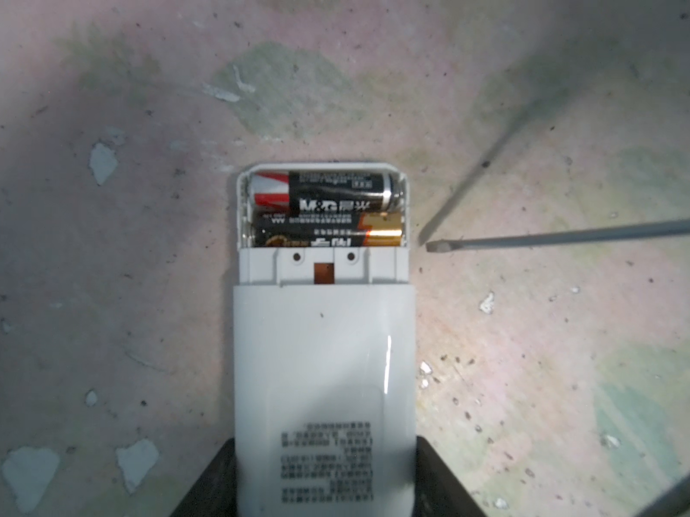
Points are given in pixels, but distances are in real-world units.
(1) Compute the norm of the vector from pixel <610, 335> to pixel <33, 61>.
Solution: The distance of pixel <610, 335> from pixel <33, 61> is about 21 cm.
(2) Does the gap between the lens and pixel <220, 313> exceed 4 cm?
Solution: yes
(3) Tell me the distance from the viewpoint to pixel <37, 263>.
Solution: In this image, the depth of pixel <37, 263> is roughly 9 cm.
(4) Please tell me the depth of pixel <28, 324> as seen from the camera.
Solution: Relative to the camera, pixel <28, 324> sits at a depth of 9 cm.
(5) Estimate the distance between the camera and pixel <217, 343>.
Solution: Looking through the camera, pixel <217, 343> is about 9 cm away.
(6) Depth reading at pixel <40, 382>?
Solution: The distance from the camera to pixel <40, 382> comes out to 9 cm.
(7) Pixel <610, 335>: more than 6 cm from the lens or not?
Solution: yes
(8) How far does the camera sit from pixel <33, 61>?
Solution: Seen from the camera, pixel <33, 61> lies at a depth of 9 cm.
